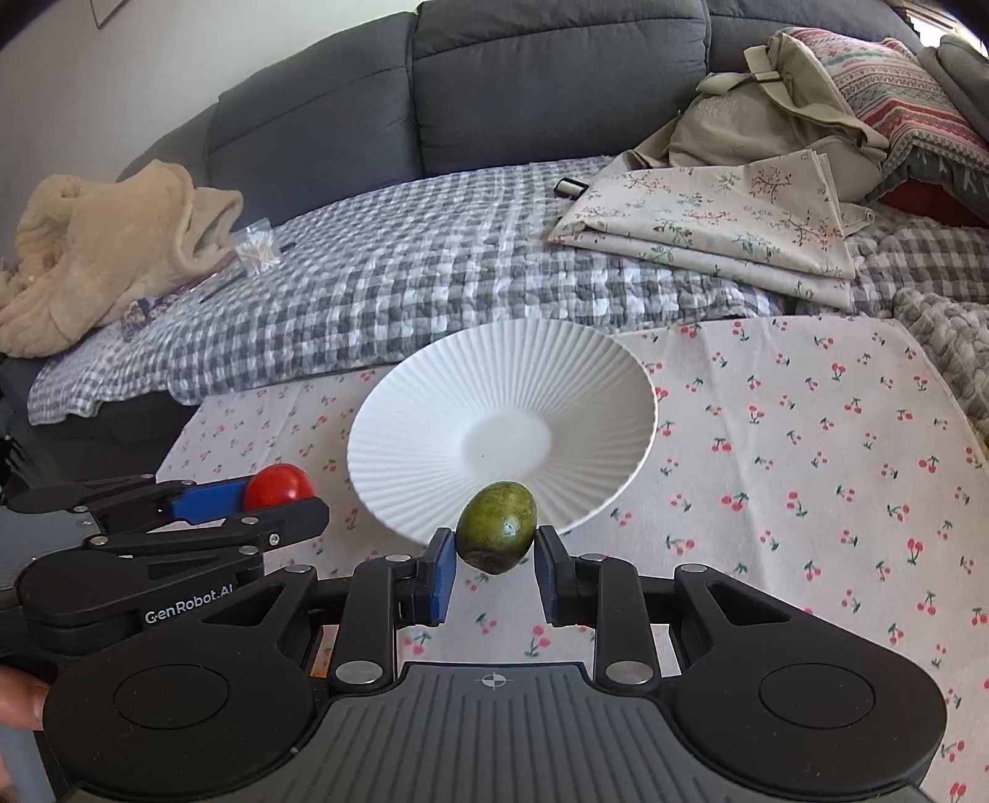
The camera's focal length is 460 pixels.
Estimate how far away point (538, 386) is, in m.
0.36
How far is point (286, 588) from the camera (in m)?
0.08
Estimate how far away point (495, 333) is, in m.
0.39
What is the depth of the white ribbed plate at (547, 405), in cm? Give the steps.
Real size ~ 21.1 cm
Edges: (349, 442), (656, 415)
Size in the image = sqrt((656 - 349)**2 + (442 - 415)**2) = 308 px
Distance = focal length * real size / size in the image = 460 * 21.1 / 308 = 31.5 cm
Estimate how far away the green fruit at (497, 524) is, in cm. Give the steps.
Real size ~ 2.9 cm
Edges: (476, 568), (518, 484)
Size in the image = sqrt((518 - 476)**2 + (568 - 484)**2) = 94 px
Distance = focal length * real size / size in the image = 460 * 2.9 / 94 = 14.2 cm
